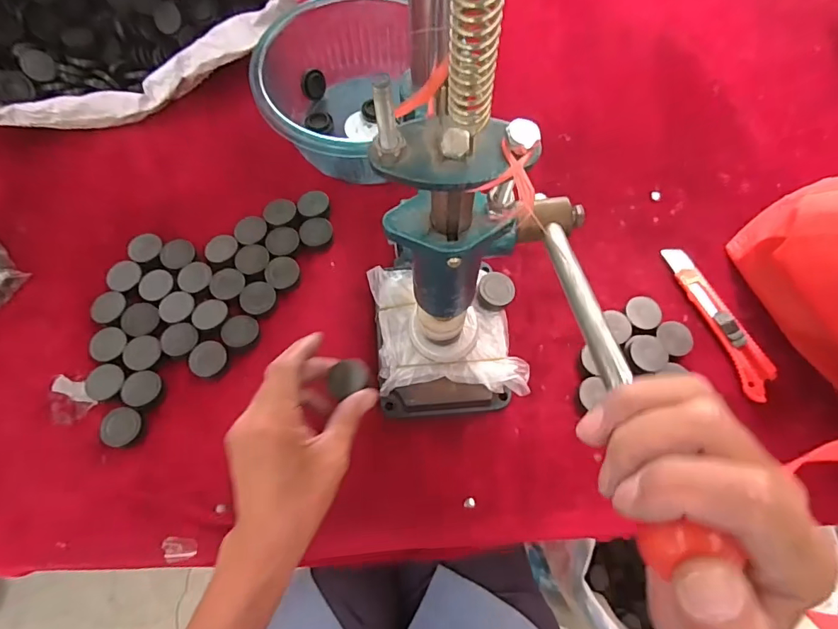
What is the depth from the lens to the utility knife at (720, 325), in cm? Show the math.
Edge pixels: (675, 249), (766, 400)
Actual size across the view ≈ 16.7 cm
Size in pixels = sqrt((766 - 675)^2 + (400 - 249)^2) = 176 px
Focal length ≈ 480 px
Distance from the camera = focal length * actual size / size in pixels = 480 * 16.7 / 176 = 45.5 cm
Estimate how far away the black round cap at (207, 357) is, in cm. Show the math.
Edge pixels: (187, 359), (227, 359)
Actual size across the view ≈ 3.6 cm
Size in pixels = 227 - 187 = 40 px
Distance from the camera = focal length * actual size / size in pixels = 480 * 3.6 / 40 = 43.2 cm
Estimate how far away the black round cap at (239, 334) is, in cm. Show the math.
Edge pixels: (219, 332), (259, 332)
Actual size across the view ≈ 3.7 cm
Size in pixels = 259 - 219 = 40 px
Distance from the camera = focal length * actual size / size in pixels = 480 * 3.7 / 40 = 44.4 cm
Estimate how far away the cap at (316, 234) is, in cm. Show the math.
Edge pixels: (298, 232), (333, 232)
Actual size across the view ≈ 3.5 cm
Size in pixels = 333 - 298 = 35 px
Distance from the camera = focal length * actual size / size in pixels = 480 * 3.5 / 35 = 48.0 cm
